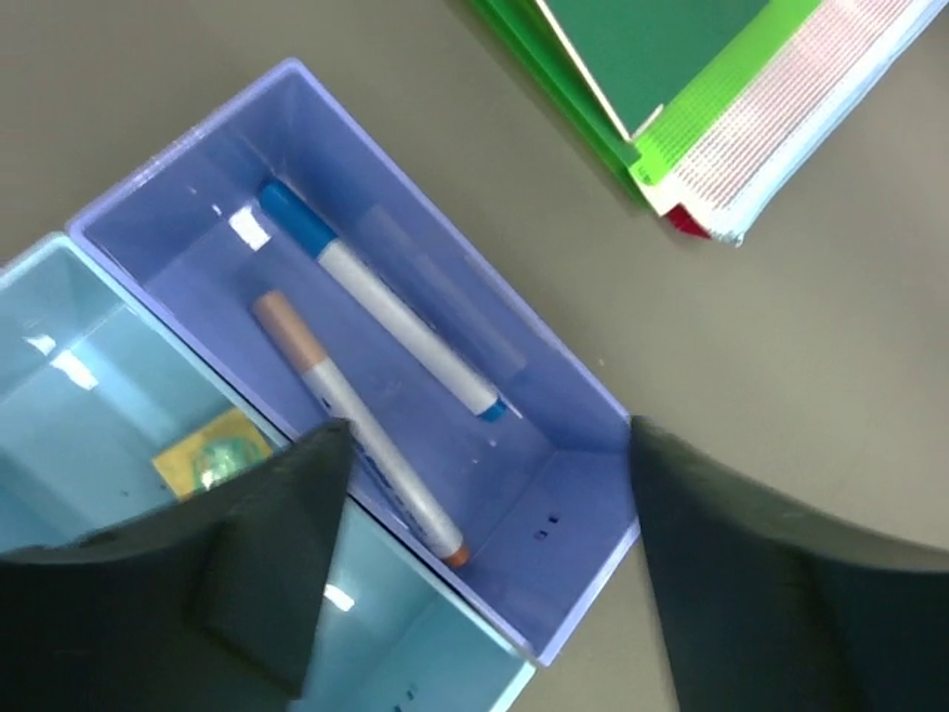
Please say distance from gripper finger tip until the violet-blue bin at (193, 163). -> 10.6 centimeters.
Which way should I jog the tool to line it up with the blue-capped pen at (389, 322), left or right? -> Left.
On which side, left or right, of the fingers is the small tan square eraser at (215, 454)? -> Left.
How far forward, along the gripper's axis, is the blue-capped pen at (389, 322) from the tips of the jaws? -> 7.3 centimeters.
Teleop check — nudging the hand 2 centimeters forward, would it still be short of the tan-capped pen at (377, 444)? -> Yes.
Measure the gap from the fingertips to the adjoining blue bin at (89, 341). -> 14.2 centimeters.
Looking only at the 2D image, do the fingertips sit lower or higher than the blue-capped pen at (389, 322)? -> Lower.
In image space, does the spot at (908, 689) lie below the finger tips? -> Yes.
